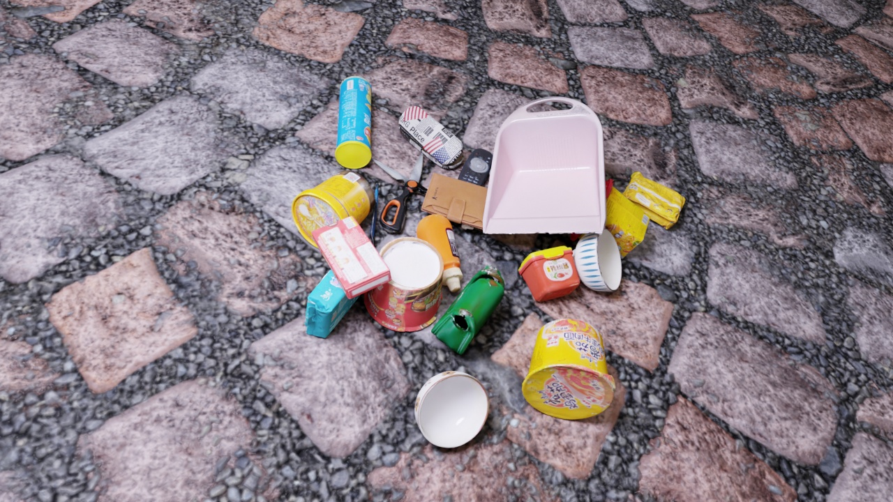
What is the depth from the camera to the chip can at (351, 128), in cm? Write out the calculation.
Opposite edges: (353, 76), (353, 169)
Real size parallel to the image plane ≈ 19.1 cm
Size in the image = 169 - 76 = 93 px
Focal length ≈ 640 px
Depth = focal length * real size / size in the image = 640 * 19.1 / 93 = 131.4 cm
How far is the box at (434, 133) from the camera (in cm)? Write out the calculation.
Opposite edges: (401, 114), (461, 162)
Real size parallel to the image plane ≈ 15.8 cm
Size in the image = sqrt((461 - 401)^2 + (162 - 114)^2) = 77 px
Depth = focal length * real size / size in the image = 640 * 15.8 / 77 = 131.3 cm
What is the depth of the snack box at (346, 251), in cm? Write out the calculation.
Opposite edges: (334, 224), (372, 288)
Real size parallel to the image plane ≈ 11.9 cm
Size in the image = sqrt((372 - 334)^2 + (288 - 224)^2) = 74 px
Depth = focal length * real size / size in the image = 640 * 11.9 / 74 = 102.9 cm
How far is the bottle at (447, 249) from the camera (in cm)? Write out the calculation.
Opposite edges: (422, 218), (461, 288)
Real size parallel to the image plane ≈ 14.4 cm
Size in the image = sqrt((461 - 422)^2 + (288 - 218)^2) = 80 px
Depth = focal length * real size / size in the image = 640 * 14.4 / 80 = 115.2 cm
